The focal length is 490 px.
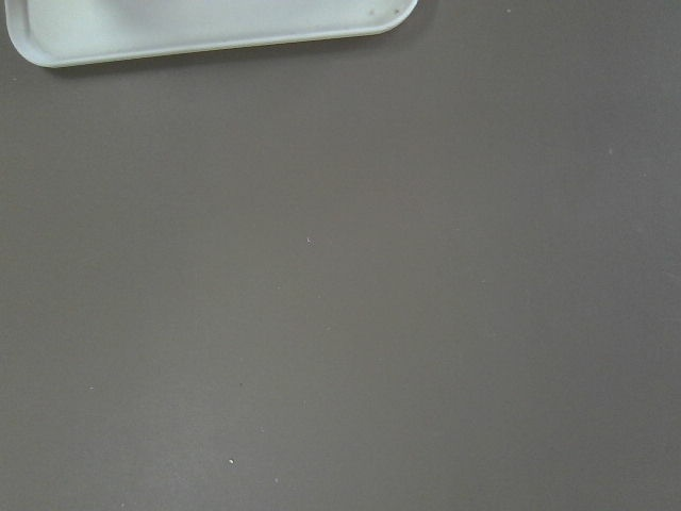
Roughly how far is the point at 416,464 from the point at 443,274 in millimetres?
140

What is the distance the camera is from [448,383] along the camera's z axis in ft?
1.146

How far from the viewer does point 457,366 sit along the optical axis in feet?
1.140

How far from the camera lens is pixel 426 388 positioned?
0.352m

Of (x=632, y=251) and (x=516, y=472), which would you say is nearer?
(x=632, y=251)

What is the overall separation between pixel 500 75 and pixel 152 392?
1.127 ft

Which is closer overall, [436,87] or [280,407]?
[436,87]

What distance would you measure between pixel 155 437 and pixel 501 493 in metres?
0.263

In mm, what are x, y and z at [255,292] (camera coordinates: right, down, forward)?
(-63, 25, 366)

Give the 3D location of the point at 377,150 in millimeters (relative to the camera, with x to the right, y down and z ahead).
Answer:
(25, -75, 344)

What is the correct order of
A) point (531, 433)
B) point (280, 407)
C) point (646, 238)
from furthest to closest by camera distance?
point (280, 407) → point (531, 433) → point (646, 238)

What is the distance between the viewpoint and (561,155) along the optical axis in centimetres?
32.6

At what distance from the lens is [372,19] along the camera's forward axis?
33.4 centimetres

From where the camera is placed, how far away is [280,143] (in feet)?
1.163

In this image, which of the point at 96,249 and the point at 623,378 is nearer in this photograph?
the point at 623,378

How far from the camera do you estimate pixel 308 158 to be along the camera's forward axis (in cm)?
35.2

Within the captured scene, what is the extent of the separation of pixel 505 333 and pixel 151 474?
294mm

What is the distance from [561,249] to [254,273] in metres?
0.214

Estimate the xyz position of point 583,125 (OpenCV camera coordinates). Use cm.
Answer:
(15.8, -8.7, 32.2)

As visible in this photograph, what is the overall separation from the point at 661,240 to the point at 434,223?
145 millimetres

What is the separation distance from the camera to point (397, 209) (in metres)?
0.345

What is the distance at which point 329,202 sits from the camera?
352 millimetres

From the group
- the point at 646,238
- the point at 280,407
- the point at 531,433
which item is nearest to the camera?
the point at 646,238
